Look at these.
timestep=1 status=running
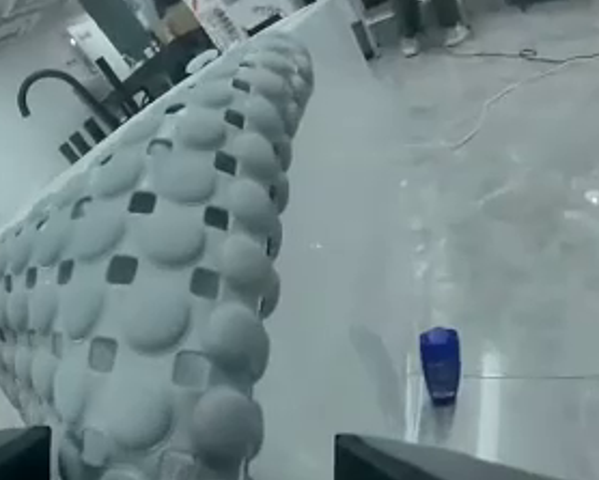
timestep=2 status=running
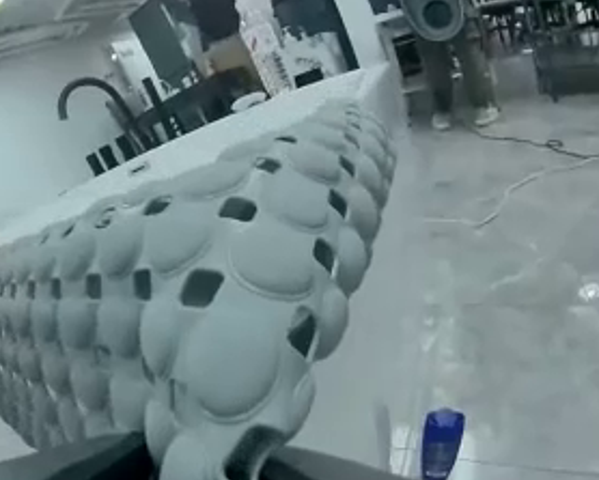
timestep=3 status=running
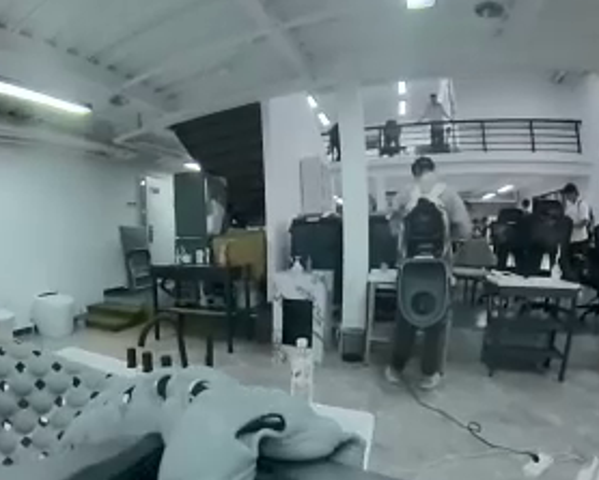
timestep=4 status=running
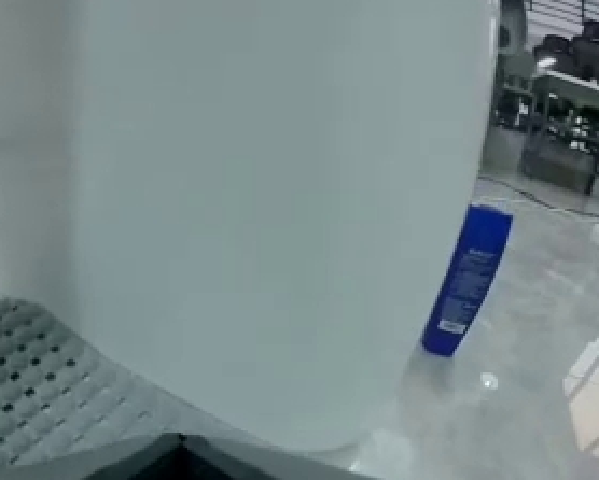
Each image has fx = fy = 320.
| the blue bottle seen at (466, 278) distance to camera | 352 millimeters |
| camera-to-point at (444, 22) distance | 161 millimeters |
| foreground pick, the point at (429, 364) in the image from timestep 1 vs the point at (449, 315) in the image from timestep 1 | The point at (429, 364) in the image from timestep 1 |
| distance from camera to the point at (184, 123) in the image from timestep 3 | 4009 millimeters |
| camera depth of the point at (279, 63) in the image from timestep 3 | 3190 millimeters |
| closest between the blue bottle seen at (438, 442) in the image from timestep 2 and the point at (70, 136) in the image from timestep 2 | The blue bottle seen at (438, 442) in the image from timestep 2 |
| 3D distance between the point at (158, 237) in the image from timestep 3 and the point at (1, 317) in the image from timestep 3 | 3294 millimeters |
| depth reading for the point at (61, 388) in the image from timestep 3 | 243 millimeters |
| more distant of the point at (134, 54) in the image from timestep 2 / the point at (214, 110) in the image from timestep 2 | The point at (134, 54) in the image from timestep 2 |
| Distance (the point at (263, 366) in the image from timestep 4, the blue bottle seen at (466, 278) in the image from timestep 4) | 236 millimeters |
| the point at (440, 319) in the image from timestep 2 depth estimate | 795 millimeters |
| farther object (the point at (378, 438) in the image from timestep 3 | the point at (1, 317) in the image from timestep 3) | The point at (1, 317) in the image from timestep 3 |
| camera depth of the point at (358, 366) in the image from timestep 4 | 243 millimeters |
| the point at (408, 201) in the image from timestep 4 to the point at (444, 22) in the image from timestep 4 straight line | 98 millimeters |
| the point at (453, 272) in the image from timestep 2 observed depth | 930 millimeters |
